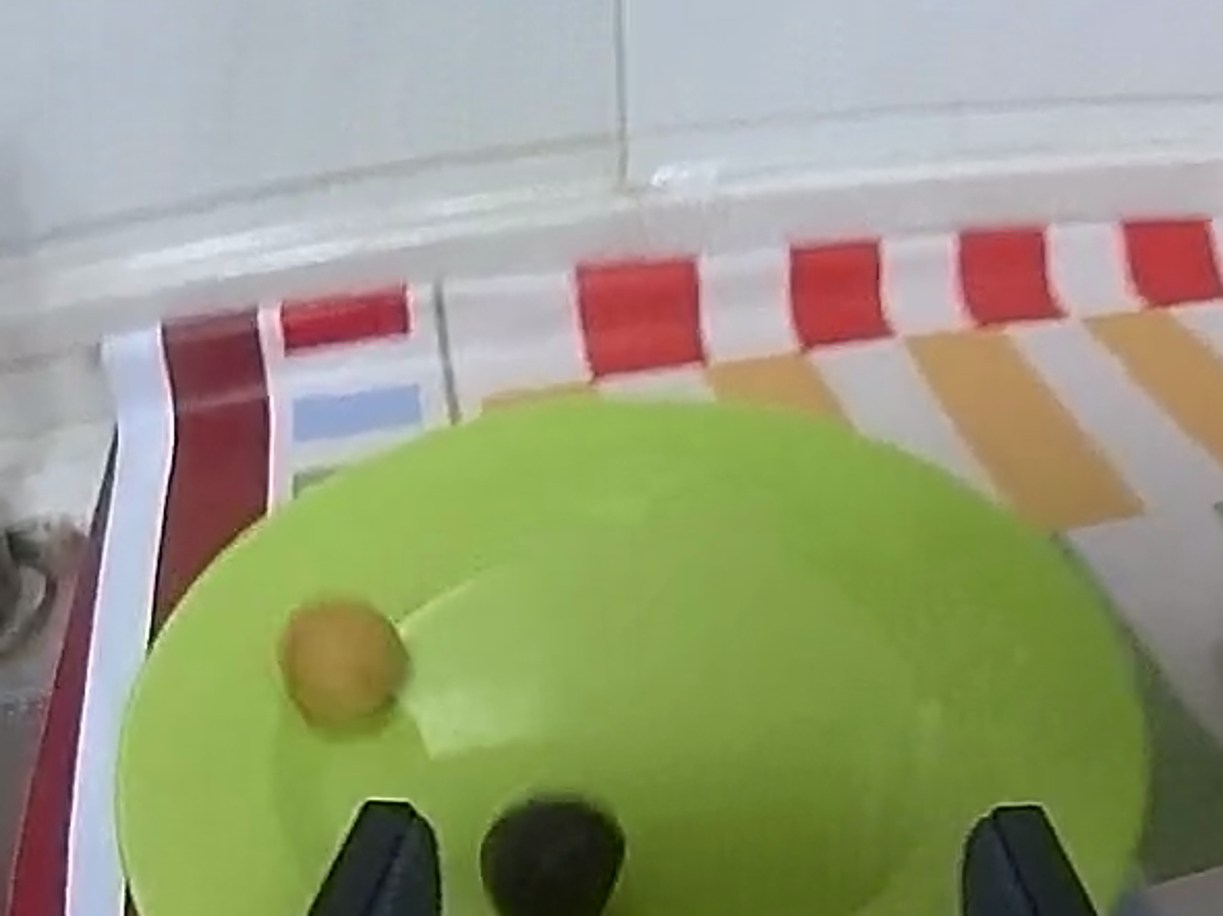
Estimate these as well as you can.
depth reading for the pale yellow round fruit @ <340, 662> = 271 mm
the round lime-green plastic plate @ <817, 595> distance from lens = 310 mm
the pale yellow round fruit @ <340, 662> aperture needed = 29 mm
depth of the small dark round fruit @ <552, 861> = 228 mm
